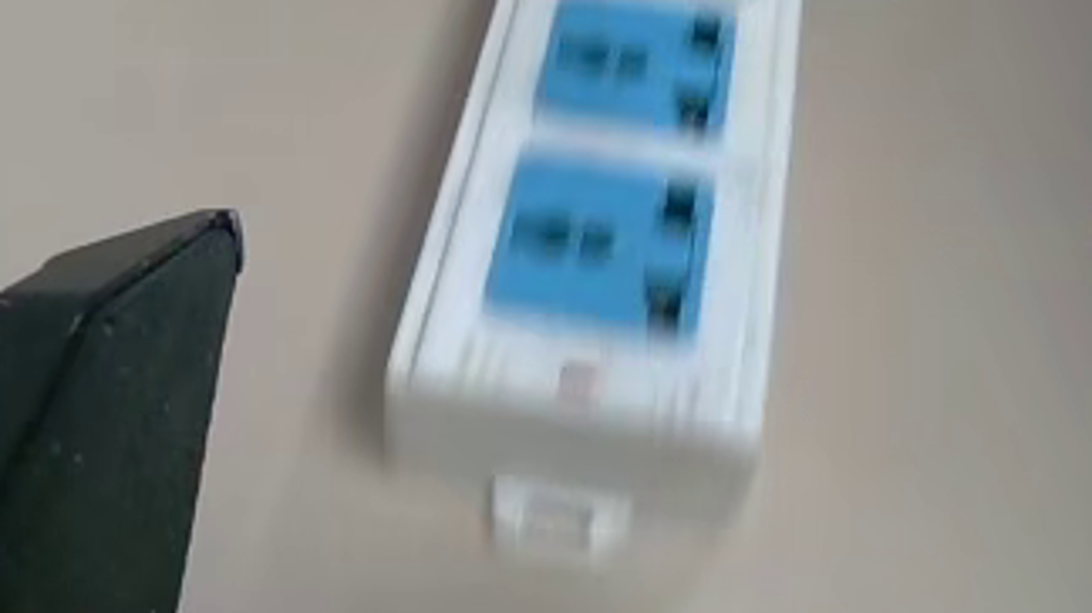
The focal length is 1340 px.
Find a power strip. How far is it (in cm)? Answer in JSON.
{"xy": [581, 362], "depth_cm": 20.0}
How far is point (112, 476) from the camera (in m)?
0.076
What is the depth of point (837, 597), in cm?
20.7
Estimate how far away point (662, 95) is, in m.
0.231
